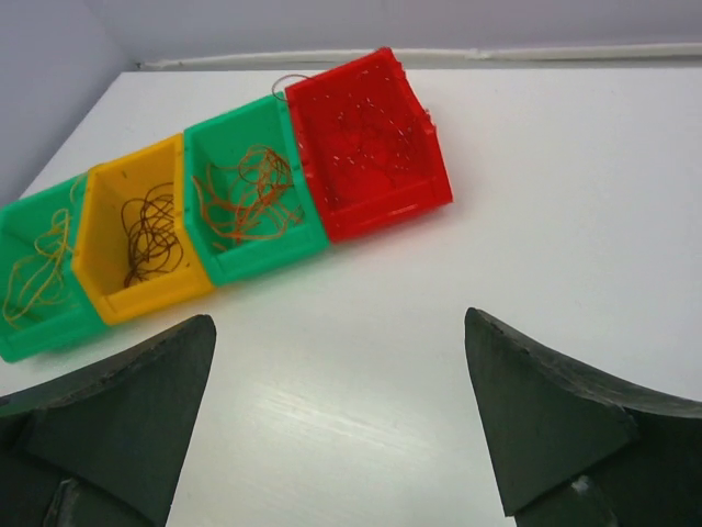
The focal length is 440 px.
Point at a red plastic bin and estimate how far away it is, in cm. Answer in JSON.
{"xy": [374, 169], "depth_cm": 45.9}
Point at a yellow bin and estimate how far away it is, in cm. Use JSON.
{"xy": [117, 186], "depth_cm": 49.5}
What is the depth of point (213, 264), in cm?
40.4
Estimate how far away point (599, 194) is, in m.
0.378
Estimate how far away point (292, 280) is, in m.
0.426
